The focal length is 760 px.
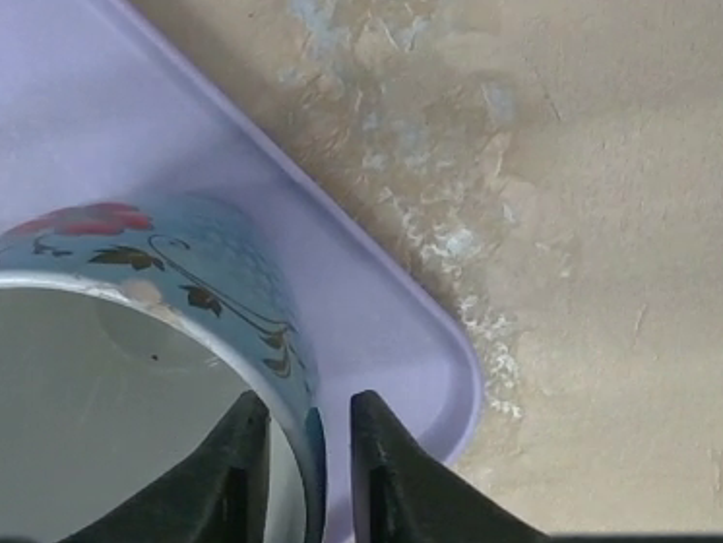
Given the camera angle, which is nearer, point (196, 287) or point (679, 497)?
point (196, 287)

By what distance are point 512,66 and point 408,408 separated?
0.101m

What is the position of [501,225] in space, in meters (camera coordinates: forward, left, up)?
(0.217, -0.039, 0.012)

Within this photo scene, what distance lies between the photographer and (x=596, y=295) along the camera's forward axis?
225 millimetres

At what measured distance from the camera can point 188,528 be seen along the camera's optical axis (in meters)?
0.079

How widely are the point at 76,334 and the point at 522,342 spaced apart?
0.127m

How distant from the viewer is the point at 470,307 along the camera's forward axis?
224 millimetres

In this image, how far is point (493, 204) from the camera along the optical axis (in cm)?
21.4

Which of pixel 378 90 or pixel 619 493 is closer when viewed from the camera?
pixel 378 90

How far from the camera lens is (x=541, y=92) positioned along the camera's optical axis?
0.674 ft

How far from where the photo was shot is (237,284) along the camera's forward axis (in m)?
0.130

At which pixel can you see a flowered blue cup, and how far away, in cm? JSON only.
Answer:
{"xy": [51, 412], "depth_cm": 17.2}

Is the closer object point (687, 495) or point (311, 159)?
point (311, 159)

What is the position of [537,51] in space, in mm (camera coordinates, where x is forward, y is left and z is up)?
(202, -45, 56)

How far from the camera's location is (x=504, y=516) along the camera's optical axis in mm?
85

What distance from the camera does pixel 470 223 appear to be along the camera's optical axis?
0.216 meters

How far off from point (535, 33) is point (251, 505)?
0.149 m

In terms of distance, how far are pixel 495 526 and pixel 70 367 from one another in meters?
0.137
